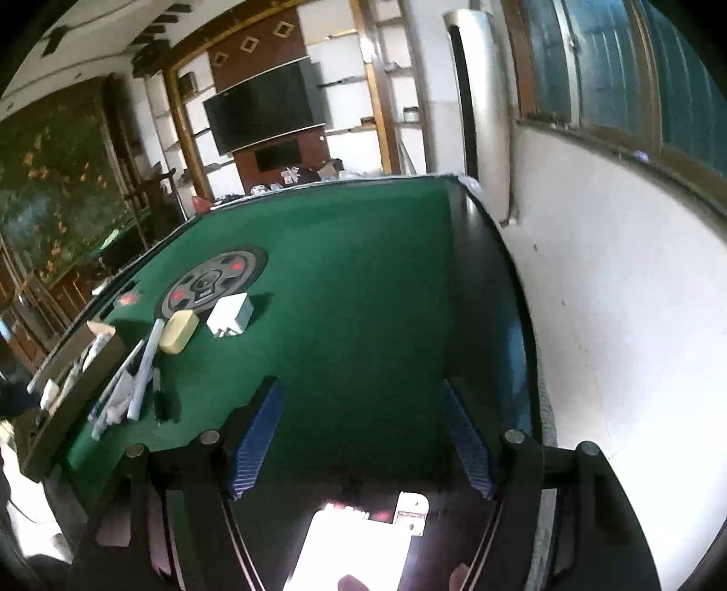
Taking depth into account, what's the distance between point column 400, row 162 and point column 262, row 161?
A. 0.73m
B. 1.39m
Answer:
B
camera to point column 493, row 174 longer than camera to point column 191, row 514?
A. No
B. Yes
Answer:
B
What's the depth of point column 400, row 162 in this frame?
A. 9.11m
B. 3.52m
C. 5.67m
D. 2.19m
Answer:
D
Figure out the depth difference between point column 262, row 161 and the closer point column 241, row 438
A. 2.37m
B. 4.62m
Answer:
A
